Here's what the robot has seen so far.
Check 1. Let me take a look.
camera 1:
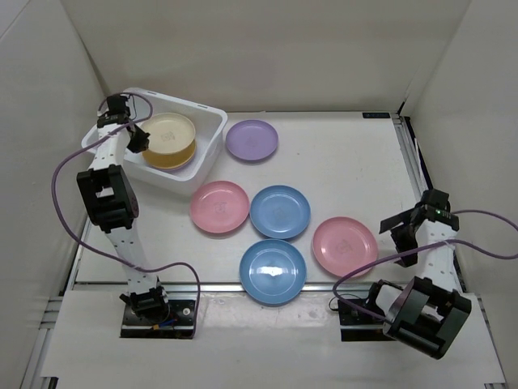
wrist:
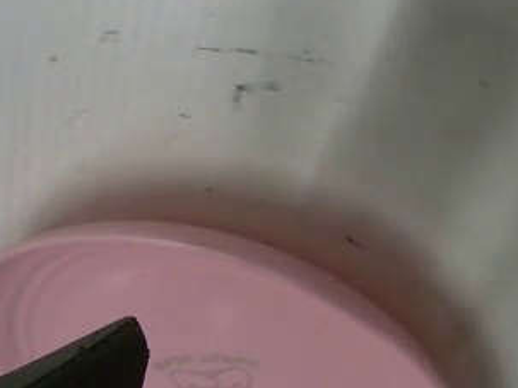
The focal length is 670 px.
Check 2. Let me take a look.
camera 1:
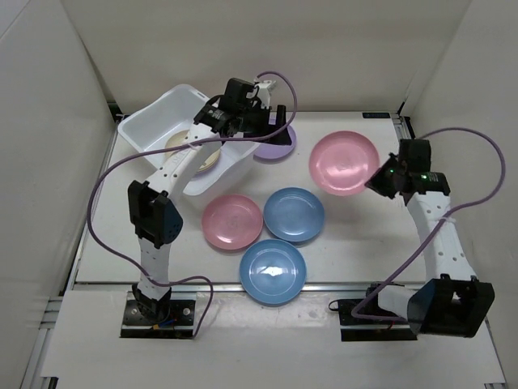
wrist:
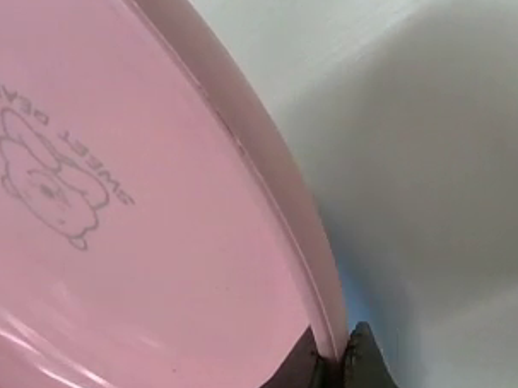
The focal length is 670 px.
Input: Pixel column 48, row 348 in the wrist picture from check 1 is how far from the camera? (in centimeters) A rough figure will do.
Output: 27 cm
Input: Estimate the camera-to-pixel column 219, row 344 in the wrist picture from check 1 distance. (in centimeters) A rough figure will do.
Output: 24 cm
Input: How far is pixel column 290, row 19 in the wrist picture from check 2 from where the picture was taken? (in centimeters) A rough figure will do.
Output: 34 cm
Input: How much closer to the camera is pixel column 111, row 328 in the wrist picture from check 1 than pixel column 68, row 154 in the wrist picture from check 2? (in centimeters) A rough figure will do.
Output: 3 cm
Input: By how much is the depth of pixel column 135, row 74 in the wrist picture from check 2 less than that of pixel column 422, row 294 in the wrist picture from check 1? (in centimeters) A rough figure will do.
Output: 7 cm
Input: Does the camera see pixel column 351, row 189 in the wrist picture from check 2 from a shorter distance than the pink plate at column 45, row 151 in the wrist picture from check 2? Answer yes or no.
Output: No
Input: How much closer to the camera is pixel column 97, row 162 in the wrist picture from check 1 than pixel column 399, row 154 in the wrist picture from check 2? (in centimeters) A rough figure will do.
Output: 11 cm
